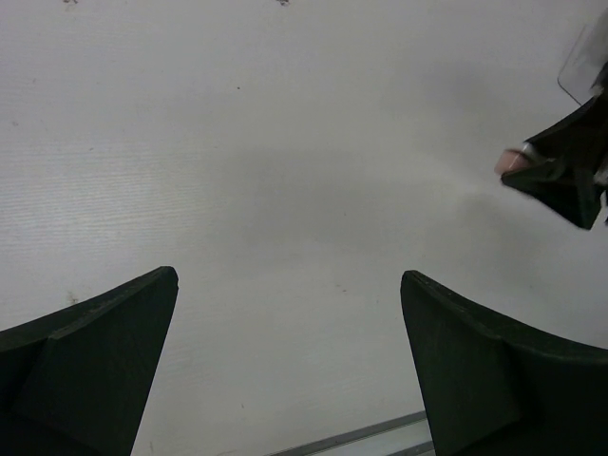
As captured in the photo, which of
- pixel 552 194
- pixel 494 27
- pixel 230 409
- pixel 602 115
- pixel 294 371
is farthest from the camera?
pixel 494 27

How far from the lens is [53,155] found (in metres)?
0.297

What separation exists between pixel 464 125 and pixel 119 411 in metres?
0.440

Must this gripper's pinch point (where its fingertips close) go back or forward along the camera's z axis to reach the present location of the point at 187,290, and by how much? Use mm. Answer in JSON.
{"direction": "forward", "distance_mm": 157}

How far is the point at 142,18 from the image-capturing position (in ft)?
1.123

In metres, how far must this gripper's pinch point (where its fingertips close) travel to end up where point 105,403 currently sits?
0.075

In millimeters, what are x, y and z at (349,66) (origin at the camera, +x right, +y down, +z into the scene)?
(53, -180, 398)

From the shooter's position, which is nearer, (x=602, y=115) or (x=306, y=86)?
(x=602, y=115)

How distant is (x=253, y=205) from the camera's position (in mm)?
337

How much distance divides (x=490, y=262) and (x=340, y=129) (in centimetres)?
21.5

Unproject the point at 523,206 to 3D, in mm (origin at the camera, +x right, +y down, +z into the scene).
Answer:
(262, -32, 429)

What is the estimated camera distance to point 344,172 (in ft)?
1.214

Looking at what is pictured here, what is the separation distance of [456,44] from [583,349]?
1.565ft

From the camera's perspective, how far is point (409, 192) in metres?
0.388

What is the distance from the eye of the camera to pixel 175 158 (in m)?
0.325

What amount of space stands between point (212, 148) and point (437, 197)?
23.8cm

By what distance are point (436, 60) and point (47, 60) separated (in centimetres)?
40.0

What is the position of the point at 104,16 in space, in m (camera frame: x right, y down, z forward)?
(-0.177, -0.197, 0.332)

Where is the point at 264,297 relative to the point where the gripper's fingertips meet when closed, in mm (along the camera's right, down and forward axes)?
(-25, 38, 173)

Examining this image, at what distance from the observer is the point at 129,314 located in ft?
0.361

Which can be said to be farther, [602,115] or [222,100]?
[222,100]

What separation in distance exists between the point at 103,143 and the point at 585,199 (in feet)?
1.204

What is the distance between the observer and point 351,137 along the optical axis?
38.1 cm

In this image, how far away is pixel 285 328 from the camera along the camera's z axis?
32.3 centimetres

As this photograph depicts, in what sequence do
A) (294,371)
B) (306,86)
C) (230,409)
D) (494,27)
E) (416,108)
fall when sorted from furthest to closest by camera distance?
(494,27), (416,108), (306,86), (294,371), (230,409)

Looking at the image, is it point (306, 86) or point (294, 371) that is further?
point (306, 86)

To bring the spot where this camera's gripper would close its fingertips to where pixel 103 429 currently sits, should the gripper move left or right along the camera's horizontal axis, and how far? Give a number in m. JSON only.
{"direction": "left", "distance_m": 0.046}
